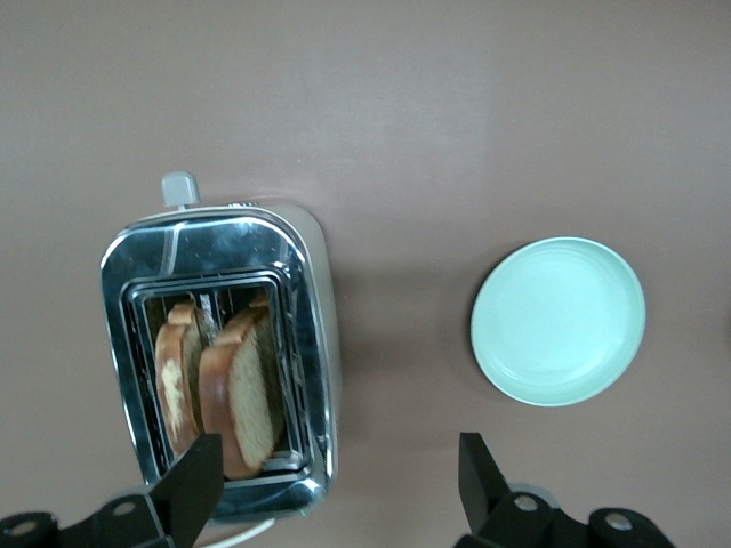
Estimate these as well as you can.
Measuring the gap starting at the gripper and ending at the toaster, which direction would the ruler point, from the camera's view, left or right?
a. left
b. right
a.
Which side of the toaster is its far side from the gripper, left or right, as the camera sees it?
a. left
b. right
a.
